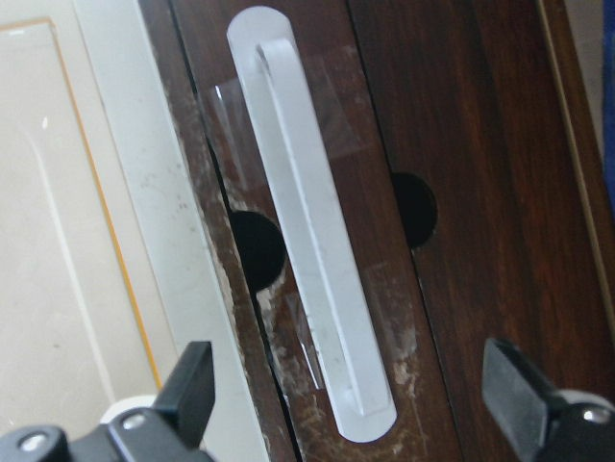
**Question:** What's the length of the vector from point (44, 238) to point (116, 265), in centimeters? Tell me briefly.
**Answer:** Around 3.4 cm, point to point.

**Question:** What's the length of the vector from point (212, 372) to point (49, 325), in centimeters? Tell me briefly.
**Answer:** Around 10.7 cm, point to point.

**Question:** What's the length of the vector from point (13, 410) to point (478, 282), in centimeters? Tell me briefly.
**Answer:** Around 22.8 cm, point to point.

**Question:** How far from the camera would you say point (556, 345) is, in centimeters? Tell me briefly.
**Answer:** It's roughly 23.8 cm from the lens.

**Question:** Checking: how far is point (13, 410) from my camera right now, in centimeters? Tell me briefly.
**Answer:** The camera is 20.3 cm from point (13, 410).

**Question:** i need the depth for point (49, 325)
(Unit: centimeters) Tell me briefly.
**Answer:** Roughly 20.5 cm from the viewpoint.

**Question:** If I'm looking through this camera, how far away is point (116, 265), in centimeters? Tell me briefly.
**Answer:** That's 20.8 cm.

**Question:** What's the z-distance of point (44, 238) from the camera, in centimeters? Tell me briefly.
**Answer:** Roughly 20.3 cm.

